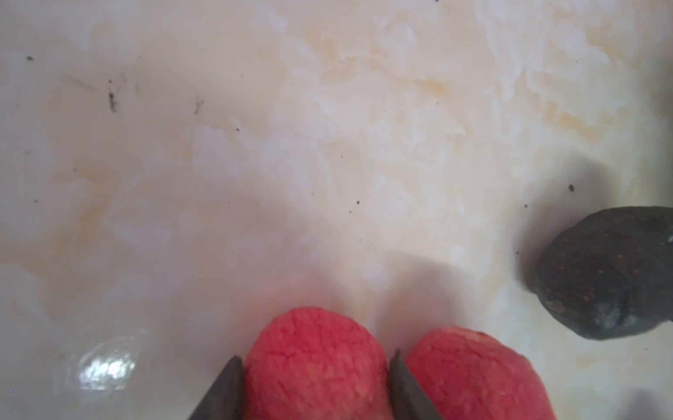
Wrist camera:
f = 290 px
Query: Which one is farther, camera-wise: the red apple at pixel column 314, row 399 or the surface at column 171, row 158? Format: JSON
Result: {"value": "surface at column 171, row 158"}
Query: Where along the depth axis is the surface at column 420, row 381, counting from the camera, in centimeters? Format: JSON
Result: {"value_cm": 11.0}
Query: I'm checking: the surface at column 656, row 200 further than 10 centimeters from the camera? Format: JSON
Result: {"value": true}
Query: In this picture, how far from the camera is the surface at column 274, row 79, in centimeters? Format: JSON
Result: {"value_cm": 11.2}
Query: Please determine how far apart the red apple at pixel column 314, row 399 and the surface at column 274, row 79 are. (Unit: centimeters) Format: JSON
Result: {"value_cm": 10.1}
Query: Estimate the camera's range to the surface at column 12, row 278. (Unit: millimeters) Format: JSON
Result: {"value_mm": 83}
